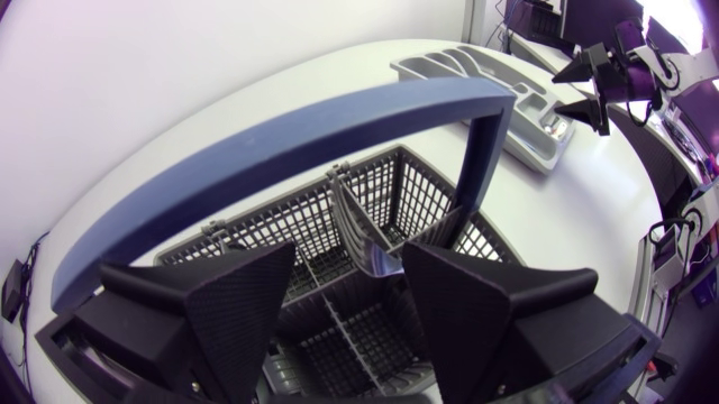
pixel x=214, y=92 depth estimate (centimetres): 54
spatial distance pixel x=154, y=40 to pixel x=524, y=79 (centimetres): 84
pixel x=154, y=40/pixel x=171, y=120 closer to camera: pixel x=154, y=40
